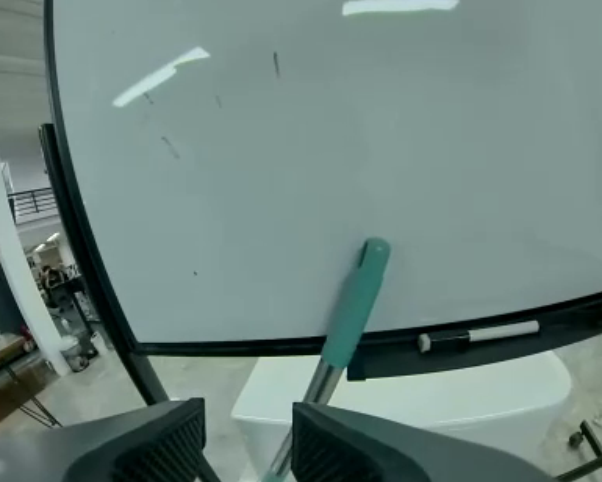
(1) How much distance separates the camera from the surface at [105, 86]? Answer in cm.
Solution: Close to 17.1 cm.
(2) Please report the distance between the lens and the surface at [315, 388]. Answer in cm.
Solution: 17.6 cm or so.
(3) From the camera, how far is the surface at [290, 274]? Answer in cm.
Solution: Depth: 19.1 cm.
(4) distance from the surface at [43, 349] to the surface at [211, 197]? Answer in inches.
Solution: They're about 106.7 in apart.
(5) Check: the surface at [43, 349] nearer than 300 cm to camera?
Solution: yes
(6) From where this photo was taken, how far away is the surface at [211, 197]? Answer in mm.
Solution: Estimated at 185 mm.
